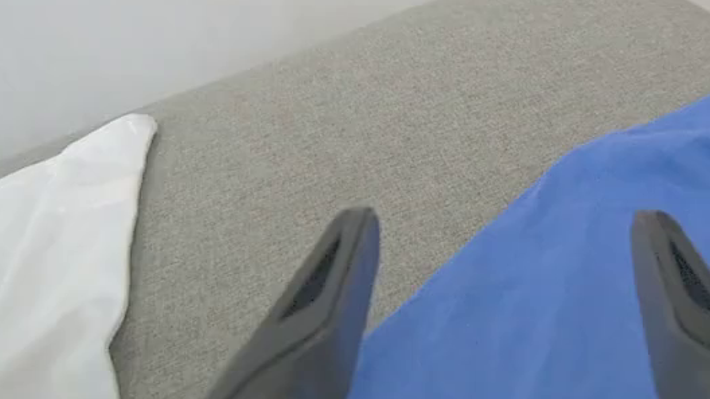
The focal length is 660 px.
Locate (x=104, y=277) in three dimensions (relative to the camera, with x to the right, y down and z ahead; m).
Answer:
(-0.099, 0.031, 0.300)

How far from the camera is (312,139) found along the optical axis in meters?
0.342

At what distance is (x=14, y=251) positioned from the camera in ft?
1.109

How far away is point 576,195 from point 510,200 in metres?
0.028

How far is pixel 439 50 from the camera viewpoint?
14.98 inches

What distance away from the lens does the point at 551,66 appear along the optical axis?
13.12 inches

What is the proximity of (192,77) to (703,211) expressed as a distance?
421 millimetres

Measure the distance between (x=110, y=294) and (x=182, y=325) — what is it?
0.039 metres

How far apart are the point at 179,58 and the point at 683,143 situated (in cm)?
40.3

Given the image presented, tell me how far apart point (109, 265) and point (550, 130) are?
19.7 centimetres

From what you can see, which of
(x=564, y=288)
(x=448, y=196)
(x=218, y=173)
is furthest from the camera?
(x=218, y=173)

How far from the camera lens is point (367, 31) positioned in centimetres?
43.3

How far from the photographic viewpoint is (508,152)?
0.288 m

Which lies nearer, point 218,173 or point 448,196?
point 448,196

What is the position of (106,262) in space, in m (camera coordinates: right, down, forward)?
(-0.101, 0.025, 0.309)

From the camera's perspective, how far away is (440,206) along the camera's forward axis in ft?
0.904

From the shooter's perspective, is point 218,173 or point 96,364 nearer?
point 96,364

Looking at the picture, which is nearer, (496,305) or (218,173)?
(496,305)

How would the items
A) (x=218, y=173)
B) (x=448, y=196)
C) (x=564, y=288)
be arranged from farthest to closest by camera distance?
1. (x=218, y=173)
2. (x=448, y=196)
3. (x=564, y=288)

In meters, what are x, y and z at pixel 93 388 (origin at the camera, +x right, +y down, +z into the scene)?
(-0.087, 0.064, 0.256)

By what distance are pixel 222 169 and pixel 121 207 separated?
47 mm

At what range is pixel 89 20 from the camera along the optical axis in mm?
504

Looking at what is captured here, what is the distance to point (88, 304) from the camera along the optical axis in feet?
0.954
